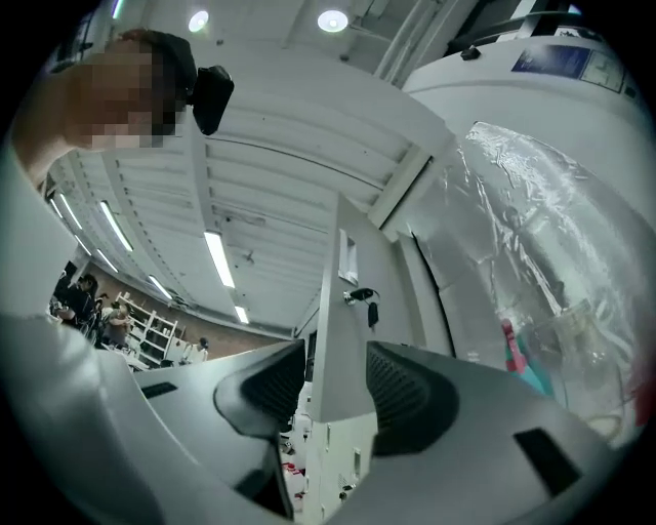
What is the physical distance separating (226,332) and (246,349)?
0.889m

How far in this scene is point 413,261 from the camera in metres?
0.415

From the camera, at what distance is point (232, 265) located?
8.509 ft

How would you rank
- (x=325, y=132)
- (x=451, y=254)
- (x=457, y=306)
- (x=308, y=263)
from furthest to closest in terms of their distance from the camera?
(x=308, y=263), (x=325, y=132), (x=451, y=254), (x=457, y=306)

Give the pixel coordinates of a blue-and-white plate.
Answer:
(560,59)

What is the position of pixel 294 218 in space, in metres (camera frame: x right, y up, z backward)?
(-0.431, 0.561, -1.803)

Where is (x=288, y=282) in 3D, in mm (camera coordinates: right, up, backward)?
(-804, -329, -2914)

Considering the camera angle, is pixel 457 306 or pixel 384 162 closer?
pixel 457 306

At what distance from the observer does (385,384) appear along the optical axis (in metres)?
0.074

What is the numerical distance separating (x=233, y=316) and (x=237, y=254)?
3306mm

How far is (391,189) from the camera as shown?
131.3 cm

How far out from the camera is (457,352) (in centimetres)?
26.1

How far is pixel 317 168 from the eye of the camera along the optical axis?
1333mm

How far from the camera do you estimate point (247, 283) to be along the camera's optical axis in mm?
3050

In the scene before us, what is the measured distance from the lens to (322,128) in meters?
1.048

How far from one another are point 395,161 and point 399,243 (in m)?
1.235

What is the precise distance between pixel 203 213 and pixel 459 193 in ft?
7.447

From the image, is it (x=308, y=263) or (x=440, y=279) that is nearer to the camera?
(x=440, y=279)
